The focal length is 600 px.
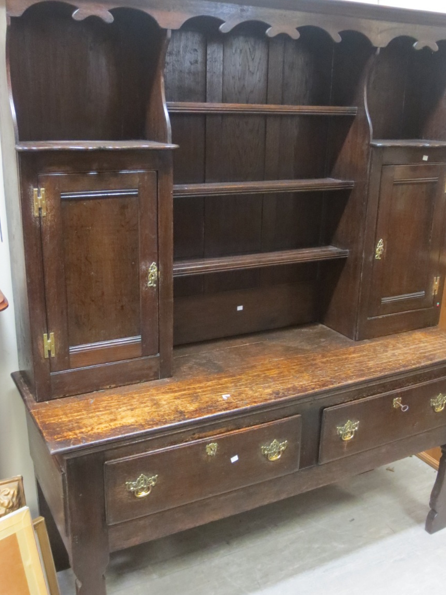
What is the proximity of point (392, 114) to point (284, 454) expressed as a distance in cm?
138

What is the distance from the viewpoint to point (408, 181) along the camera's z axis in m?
2.13

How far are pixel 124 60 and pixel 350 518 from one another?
75.4 inches

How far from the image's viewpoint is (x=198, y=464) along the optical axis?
171 cm

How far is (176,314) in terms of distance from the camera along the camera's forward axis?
213 cm

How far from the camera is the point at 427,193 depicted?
2.19m

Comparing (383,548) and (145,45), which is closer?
(145,45)

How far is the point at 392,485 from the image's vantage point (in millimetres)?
2646

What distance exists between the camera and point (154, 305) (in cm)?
180

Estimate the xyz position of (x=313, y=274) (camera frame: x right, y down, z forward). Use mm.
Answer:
(359, -91, 2363)

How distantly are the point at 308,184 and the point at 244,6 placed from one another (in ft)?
1.92

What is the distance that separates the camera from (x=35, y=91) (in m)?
1.74

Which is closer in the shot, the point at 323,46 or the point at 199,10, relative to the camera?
the point at 199,10

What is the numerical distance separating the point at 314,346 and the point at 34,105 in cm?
122

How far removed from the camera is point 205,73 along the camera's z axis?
1.98 meters

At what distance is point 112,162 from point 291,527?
159cm

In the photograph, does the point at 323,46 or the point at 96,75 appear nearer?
the point at 96,75

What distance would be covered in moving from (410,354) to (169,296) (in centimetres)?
91

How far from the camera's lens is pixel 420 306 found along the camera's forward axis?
7.62ft

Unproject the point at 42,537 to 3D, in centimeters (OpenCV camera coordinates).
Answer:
(-52, 69, 170)

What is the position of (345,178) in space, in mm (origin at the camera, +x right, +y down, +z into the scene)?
(441, -428, 2152)
